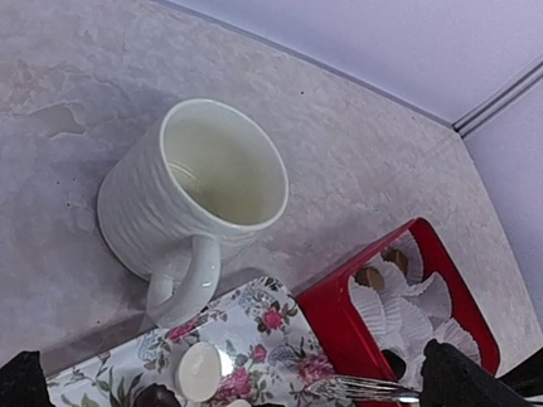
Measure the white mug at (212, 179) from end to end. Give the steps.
Actual size ≈ 12.2 cm
Edges: (128, 268), (261, 128)
Size in the image = √((261 − 128)² + (268 − 128)²) = 193 px
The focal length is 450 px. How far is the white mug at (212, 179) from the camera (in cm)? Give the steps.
Distance = focal length × actual size / size in the image = 450 × 12.2 / 193 = 28.4 cm
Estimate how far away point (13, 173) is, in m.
0.261
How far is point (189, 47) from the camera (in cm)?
44.5
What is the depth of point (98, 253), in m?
0.267
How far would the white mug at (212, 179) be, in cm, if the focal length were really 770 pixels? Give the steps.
Distance = focal length × actual size / size in the image = 770 × 12.2 / 193 = 48.7 cm
